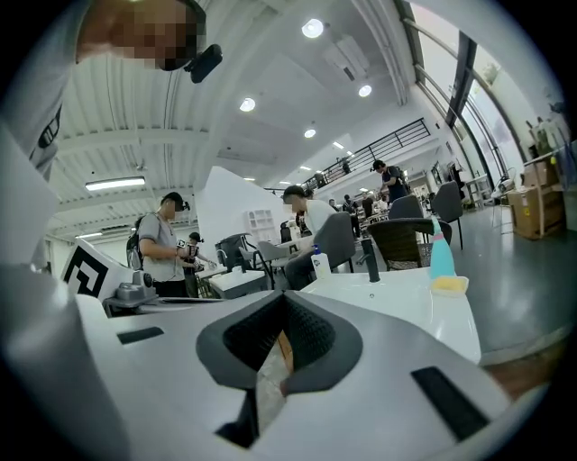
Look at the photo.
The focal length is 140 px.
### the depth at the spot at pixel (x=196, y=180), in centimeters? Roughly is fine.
Around 264 centimeters.

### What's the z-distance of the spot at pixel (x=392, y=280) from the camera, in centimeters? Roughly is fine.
Around 43 centimeters.

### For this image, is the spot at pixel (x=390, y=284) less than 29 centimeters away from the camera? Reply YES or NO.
NO.

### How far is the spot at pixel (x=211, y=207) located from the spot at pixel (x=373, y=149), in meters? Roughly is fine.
Around 6.60 meters.

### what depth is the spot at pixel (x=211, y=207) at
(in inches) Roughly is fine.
Around 132 inches.

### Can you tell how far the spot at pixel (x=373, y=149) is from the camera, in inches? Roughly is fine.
Around 192 inches.

